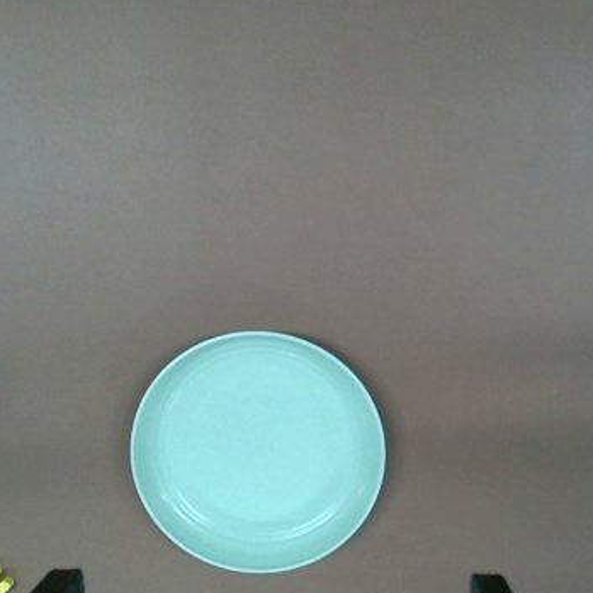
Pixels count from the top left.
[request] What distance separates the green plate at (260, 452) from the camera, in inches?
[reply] 21 inches
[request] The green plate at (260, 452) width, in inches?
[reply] 8 inches
